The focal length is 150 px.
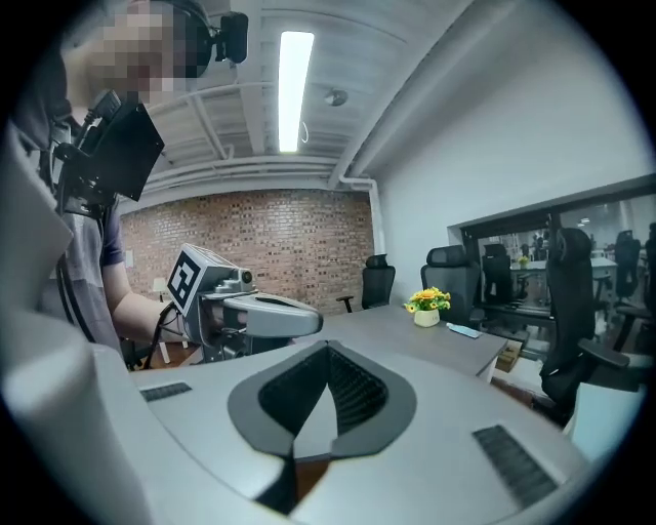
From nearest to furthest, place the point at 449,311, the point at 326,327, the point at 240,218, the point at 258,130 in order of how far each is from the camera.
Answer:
the point at 326,327 < the point at 449,311 < the point at 258,130 < the point at 240,218

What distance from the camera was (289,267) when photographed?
2173 mm

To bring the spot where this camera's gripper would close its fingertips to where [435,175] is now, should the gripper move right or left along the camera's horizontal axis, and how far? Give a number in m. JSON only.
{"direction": "right", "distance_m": 1.107}

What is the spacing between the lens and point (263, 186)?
2.111m

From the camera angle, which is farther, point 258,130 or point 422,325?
point 258,130

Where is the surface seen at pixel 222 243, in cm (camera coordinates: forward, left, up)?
(194.8, 151.3, 25.1)

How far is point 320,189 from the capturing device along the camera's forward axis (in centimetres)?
234.6

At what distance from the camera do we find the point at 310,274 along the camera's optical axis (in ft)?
7.352

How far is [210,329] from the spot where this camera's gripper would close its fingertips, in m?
0.132

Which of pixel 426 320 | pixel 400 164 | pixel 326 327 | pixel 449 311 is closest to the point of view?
pixel 426 320

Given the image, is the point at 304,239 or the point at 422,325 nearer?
the point at 422,325

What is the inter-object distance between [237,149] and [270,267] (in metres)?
1.807

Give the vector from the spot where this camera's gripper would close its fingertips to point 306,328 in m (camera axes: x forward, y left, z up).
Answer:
(0.037, 0.015, -0.014)

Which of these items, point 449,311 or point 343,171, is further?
point 343,171

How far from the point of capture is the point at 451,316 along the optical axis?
38.72 inches

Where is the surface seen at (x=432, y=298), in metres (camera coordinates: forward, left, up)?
(0.623, -0.474, -0.174)

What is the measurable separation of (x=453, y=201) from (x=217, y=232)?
2.876m

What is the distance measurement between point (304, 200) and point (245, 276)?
230.8cm

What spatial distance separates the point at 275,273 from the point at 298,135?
5.581ft

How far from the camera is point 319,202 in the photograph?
2330 mm

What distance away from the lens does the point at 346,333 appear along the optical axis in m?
0.708

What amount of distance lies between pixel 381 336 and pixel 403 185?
6.245ft

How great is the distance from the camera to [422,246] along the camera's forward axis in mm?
1596

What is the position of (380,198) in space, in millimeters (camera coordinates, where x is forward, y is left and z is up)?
(2322, -838, 1012)

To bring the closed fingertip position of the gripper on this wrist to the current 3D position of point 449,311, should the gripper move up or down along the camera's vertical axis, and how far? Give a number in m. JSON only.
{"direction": "down", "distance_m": 0.342}

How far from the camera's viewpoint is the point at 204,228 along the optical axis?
1.881m

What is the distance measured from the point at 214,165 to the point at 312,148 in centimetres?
138.6
